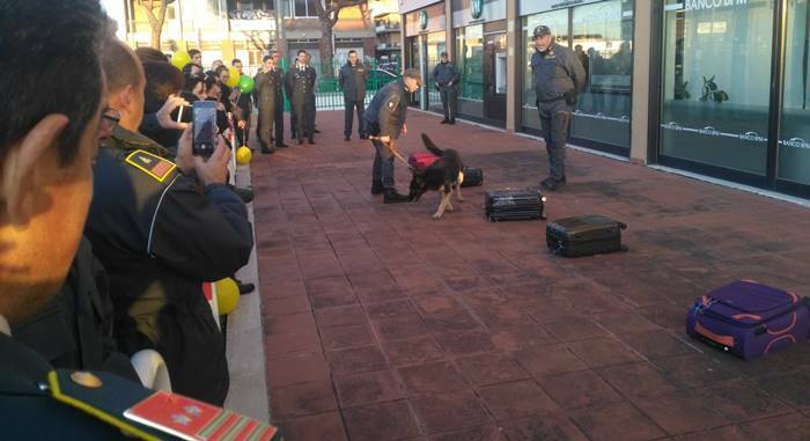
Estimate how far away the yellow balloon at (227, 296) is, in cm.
470.3
